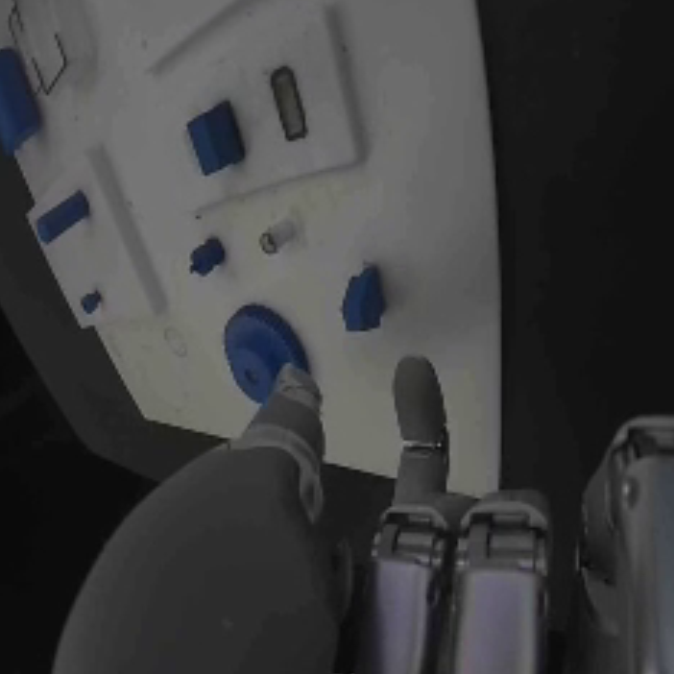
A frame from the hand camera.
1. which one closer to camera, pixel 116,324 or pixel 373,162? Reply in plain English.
Should be pixel 373,162.
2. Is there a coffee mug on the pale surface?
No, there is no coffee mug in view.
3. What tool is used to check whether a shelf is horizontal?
A spirit level
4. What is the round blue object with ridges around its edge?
A blue gear
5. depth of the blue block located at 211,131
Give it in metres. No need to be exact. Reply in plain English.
Depth: 0.17 m.
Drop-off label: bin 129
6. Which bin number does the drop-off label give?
Bin 129
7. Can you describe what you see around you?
A pale board or tabletop holds several blue parts, along with raised white plates and a small clear or white peg. My grey and metallic robotic fingers reach in from the bottom. The area around the pale surface is dark.
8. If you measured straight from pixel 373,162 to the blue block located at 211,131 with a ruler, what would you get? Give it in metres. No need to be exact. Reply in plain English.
About 0.07 m apart.
